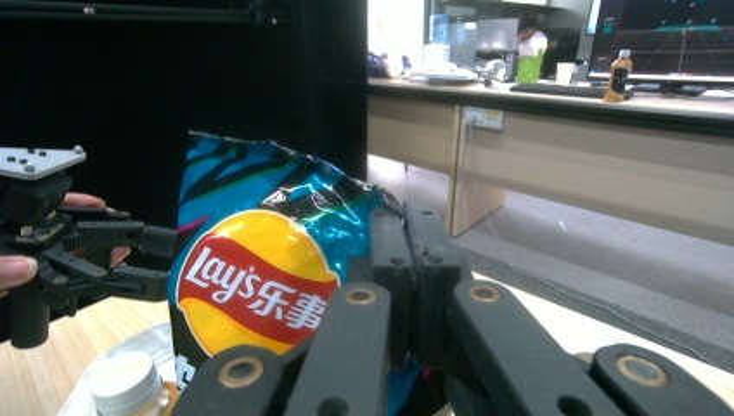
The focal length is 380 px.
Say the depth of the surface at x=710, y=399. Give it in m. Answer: ~0.05 m
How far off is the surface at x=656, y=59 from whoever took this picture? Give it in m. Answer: ~1.43 m
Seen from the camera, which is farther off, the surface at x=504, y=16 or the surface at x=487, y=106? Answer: The surface at x=504, y=16
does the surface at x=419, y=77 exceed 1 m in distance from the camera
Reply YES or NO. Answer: YES
